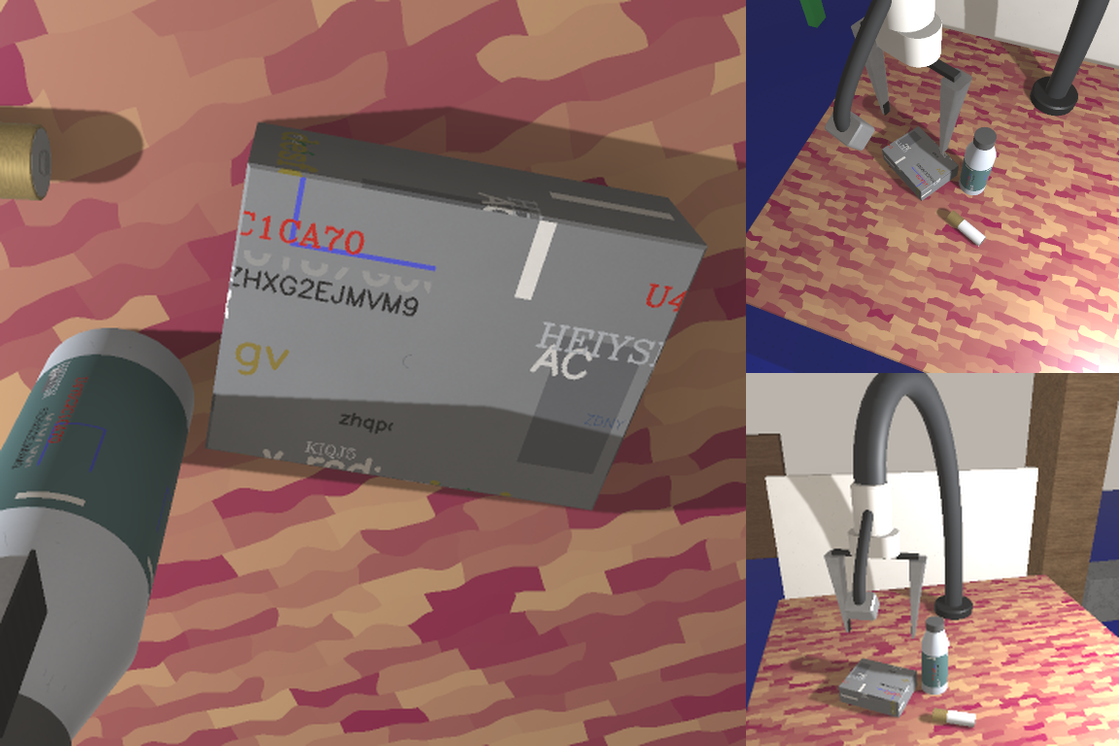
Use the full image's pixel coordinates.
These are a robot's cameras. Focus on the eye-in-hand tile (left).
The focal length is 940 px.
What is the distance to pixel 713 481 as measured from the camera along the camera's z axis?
11.61 inches

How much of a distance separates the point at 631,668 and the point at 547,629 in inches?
1.45

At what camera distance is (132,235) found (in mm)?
246

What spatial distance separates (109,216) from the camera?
0.797ft

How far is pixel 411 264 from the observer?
0.218 meters

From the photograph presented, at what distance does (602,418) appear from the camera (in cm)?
24.2

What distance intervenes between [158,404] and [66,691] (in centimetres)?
8.7

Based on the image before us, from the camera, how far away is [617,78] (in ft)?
0.753

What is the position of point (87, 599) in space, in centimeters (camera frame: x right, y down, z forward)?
(-5.7, 4.5, 18.3)

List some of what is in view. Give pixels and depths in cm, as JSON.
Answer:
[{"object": "box", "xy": [441, 317], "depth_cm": 22.6}, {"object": "bottle", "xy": [80, 521], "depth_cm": 19.4}]

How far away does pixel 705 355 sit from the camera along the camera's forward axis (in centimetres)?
27.1

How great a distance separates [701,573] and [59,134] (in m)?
0.240

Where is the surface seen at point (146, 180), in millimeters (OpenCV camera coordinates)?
(-58, -49, 238)

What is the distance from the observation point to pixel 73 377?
0.781 ft
